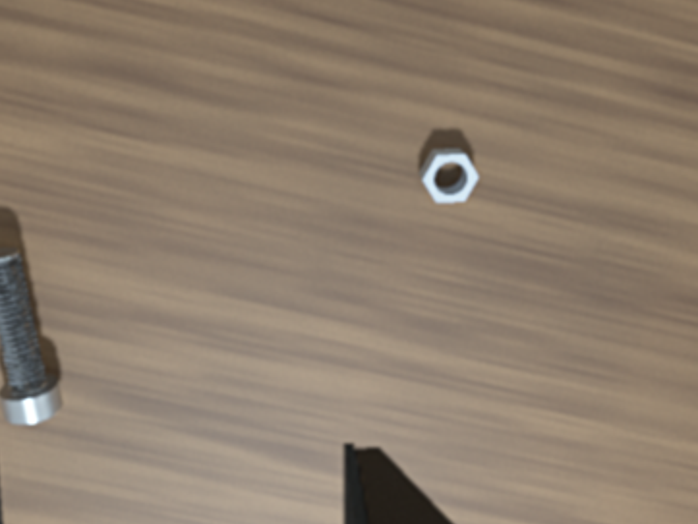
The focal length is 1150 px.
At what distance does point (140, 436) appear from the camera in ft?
0.811

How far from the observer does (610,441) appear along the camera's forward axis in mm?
261

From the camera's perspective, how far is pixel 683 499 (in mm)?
268

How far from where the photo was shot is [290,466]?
254 millimetres

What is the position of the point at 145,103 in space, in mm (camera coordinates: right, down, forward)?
(-40, -31, 223)

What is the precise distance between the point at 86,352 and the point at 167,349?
1.7 centimetres

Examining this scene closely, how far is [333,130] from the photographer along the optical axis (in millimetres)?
230

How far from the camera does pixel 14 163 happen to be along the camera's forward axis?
0.224m

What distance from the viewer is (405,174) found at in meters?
0.235

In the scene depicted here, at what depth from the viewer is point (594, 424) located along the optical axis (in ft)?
0.849

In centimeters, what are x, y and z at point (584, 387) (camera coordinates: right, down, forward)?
(5.1, 2.7, 25.5)
